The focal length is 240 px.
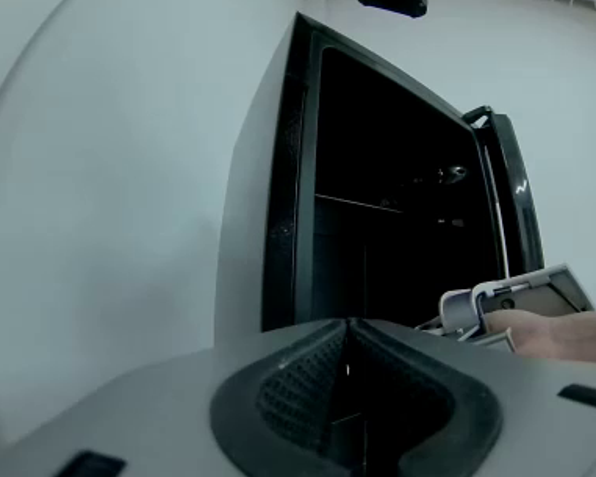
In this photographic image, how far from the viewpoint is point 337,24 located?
1.195m

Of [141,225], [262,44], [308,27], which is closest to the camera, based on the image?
[308,27]

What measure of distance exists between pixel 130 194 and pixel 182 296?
0.265 metres

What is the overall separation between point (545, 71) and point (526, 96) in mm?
293

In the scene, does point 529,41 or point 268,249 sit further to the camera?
point 529,41

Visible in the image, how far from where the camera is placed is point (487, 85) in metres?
0.836

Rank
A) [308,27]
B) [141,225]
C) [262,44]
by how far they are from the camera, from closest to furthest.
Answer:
1. [308,27]
2. [141,225]
3. [262,44]

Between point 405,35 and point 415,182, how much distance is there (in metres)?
1.310

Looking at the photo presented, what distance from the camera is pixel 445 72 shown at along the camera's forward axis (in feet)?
3.045

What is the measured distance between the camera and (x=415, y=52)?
0.994m

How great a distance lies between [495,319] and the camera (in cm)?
14.1

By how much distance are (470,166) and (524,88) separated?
3.860 ft

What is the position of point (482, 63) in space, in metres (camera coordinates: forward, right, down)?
(0.841, 1.004, -0.981)

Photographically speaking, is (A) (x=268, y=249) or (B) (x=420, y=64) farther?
(B) (x=420, y=64)

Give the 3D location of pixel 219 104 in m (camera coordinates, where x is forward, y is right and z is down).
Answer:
(0.637, -0.247, -0.390)

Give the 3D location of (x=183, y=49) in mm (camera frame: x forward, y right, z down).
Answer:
(472, -312, -457)

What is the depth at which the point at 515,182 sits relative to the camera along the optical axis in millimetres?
288

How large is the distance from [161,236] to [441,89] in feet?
4.492

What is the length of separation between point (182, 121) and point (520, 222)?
2.447ft

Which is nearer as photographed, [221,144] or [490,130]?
[490,130]

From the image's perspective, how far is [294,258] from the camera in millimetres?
176

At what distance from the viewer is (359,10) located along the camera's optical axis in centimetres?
114.7

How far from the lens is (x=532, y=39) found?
691 mm
